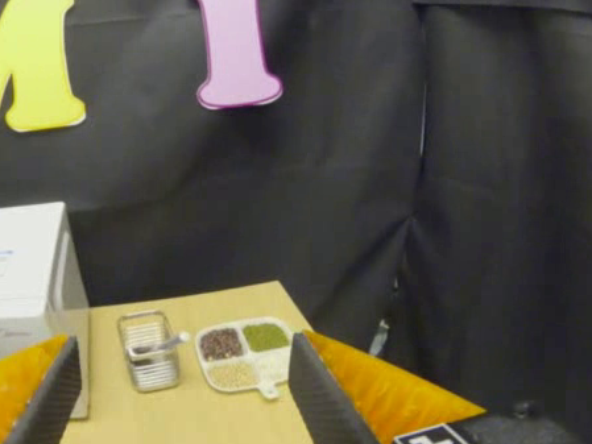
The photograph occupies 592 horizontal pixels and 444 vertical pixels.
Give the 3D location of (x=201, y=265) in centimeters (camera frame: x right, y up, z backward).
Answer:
(-20.0, -10.8, -88.5)

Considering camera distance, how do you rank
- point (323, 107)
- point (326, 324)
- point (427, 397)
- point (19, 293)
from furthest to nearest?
point (326, 324) > point (323, 107) > point (19, 293) > point (427, 397)

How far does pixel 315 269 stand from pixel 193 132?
477 mm

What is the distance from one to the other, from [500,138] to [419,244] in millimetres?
374

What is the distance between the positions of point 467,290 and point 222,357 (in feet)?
1.910

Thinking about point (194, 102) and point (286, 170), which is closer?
point (194, 102)

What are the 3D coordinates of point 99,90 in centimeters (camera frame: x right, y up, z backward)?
(-34.1, 26.7, -65.4)

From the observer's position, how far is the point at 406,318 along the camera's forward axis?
1118 millimetres

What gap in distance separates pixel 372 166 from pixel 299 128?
0.663 ft

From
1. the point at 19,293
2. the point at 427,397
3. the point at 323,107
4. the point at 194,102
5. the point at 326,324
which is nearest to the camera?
the point at 427,397

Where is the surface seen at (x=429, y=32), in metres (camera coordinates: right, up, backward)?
(0.316, 0.437, -0.797)

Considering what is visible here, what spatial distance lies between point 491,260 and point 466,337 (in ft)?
0.766

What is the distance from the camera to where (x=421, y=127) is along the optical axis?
92.6cm

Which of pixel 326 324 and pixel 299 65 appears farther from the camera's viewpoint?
pixel 326 324

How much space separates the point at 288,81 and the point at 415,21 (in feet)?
1.118

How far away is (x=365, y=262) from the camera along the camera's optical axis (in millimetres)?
1061

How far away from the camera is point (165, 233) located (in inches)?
32.24

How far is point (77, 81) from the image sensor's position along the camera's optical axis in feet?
2.072

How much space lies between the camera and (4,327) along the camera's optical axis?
13.34 inches

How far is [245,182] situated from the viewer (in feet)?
2.750

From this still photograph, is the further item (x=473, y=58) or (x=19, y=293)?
(x=473, y=58)

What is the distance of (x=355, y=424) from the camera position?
9.5 centimetres

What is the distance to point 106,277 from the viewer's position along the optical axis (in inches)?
31.72
